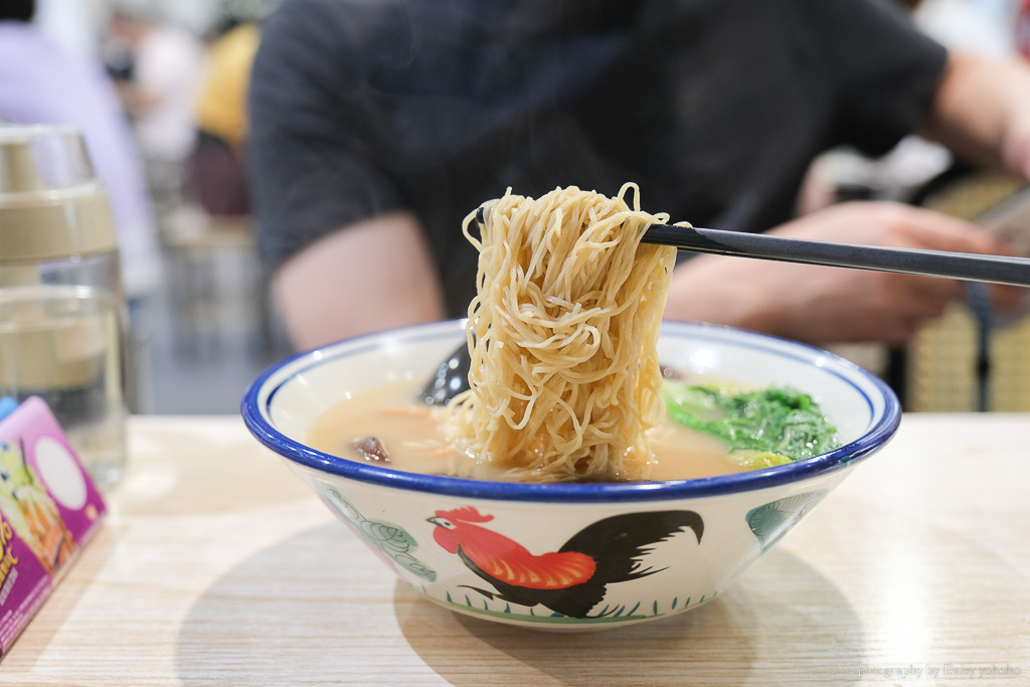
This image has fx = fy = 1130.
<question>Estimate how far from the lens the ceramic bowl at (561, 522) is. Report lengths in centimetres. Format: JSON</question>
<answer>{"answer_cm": 31.2}</answer>
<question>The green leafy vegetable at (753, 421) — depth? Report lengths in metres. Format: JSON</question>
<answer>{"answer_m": 0.416}</answer>
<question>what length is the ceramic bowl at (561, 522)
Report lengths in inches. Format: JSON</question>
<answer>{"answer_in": 7.2}</answer>
